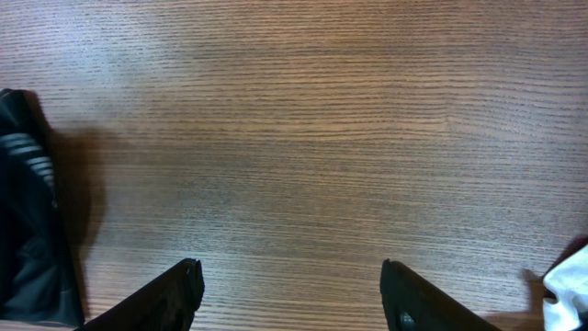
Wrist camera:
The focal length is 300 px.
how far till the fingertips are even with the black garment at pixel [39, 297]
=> 0.091 m
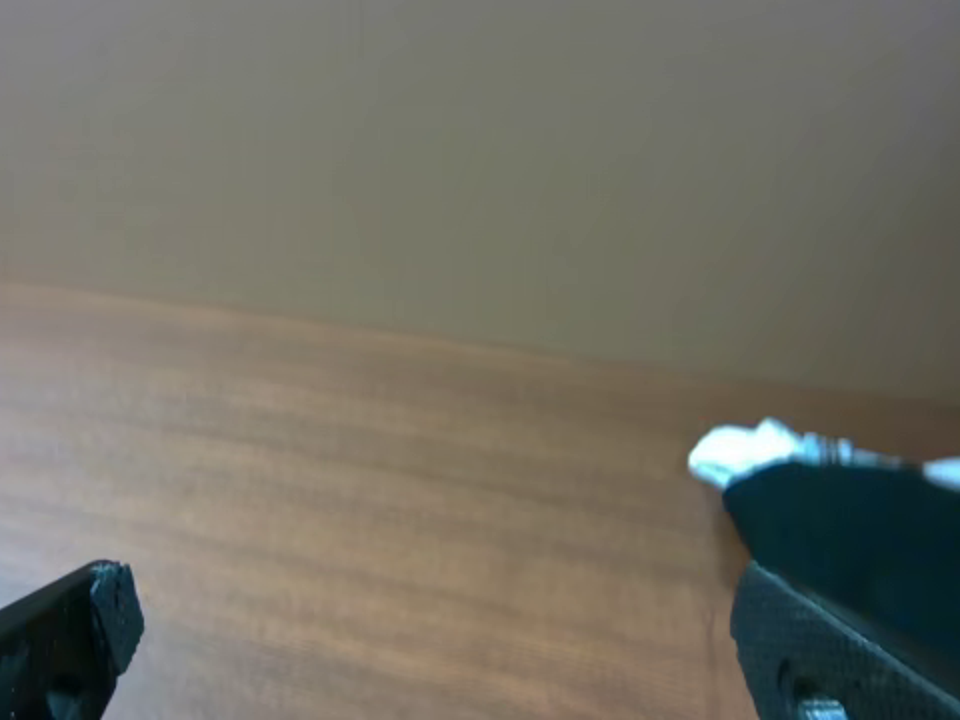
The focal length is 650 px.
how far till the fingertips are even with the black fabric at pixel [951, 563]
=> 0.197 m
